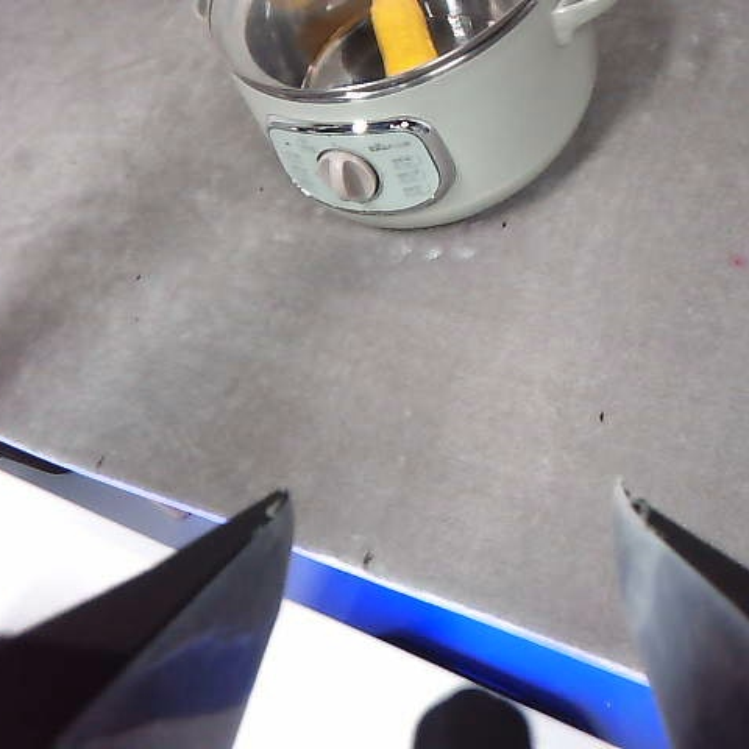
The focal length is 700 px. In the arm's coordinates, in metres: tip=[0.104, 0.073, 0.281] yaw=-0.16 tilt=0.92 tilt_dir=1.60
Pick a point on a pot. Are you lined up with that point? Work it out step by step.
Pot: at (467, 108)
Spot straight below the gripper: (588, 699)
Error right in the image: about -0.036 m
Error up in the image: about 0.301 m
Image right, in the arm's axes = (cos(yaw), sin(yaw)) = (cos(-0.16), sin(-0.16)) = (0.987, -0.159)
Image up, in the arm's axes = (-sin(yaw), cos(yaw)) = (0.159, 0.987)
Move = error right * image right + error up * image up = -0.036 * (0.987, -0.159) + 0.301 * (0.159, 0.987) = (0.012, 0.303) m
New position = tip + move = (0.104, 0.073) + (0.012, 0.303) = (0.116, 0.376) m
Length of the move = sqrt(0.012^2 + 0.303^2) = 0.303 m
Lined up (within 0.02 m)? 0.303 >= 0.02, so no
